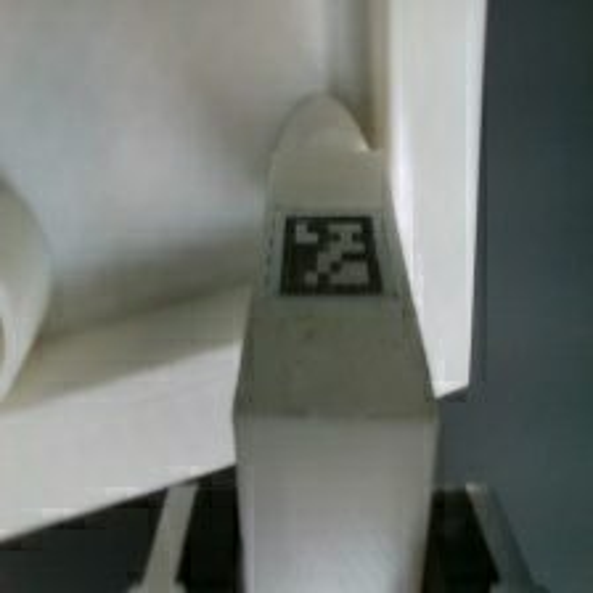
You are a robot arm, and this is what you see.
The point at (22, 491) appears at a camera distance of 143 mm.
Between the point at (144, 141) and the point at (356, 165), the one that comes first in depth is the point at (356, 165).
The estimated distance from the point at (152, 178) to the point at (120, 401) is 43 mm.
